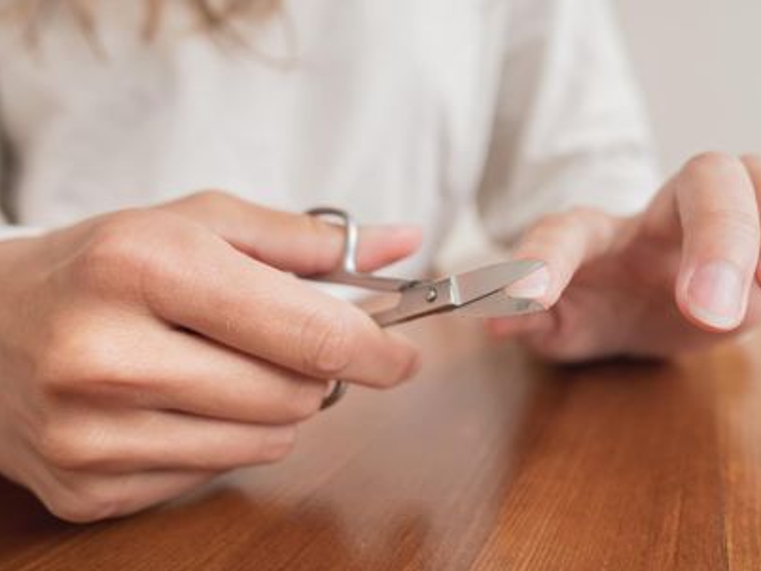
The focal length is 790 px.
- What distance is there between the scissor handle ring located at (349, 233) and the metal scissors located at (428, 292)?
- They're about 3.3 cm apart.
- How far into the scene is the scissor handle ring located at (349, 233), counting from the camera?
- 22.1 cm or so.
